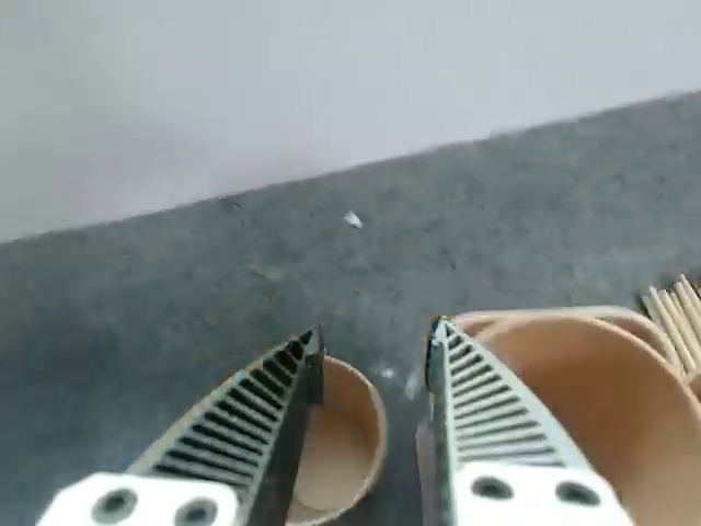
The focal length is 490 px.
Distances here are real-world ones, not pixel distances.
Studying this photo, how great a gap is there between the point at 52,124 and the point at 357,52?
0.198 metres

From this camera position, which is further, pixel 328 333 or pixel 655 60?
pixel 655 60

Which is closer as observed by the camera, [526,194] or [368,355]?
[368,355]

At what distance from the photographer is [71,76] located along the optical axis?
28.9 centimetres

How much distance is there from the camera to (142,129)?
33.0 cm

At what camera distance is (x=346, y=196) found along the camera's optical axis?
0.378 metres

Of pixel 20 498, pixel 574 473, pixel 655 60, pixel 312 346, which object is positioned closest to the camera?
pixel 574 473

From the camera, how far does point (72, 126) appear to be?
1.045 ft

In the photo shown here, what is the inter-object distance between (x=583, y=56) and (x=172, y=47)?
274 millimetres

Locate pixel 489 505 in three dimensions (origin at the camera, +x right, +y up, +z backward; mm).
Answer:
(20, -35, -71)

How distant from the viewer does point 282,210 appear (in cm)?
37.8

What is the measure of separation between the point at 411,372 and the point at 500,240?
115mm

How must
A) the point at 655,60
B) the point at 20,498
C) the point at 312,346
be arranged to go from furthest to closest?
the point at 655,60
the point at 20,498
the point at 312,346

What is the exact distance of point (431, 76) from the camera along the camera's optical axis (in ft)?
1.105

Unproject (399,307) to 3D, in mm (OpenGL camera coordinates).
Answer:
(34, -31, -334)

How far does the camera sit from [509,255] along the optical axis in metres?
0.345

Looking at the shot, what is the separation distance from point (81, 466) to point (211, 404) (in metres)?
0.265

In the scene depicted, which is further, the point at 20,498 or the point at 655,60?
the point at 655,60

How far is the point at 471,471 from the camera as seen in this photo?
0.077 m

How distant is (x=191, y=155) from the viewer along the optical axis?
355 mm

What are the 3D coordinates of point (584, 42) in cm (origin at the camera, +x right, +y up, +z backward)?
(16.0, 14.9, -33.7)

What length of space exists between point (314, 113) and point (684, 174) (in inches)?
10.71

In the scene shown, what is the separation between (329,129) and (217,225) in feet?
0.364
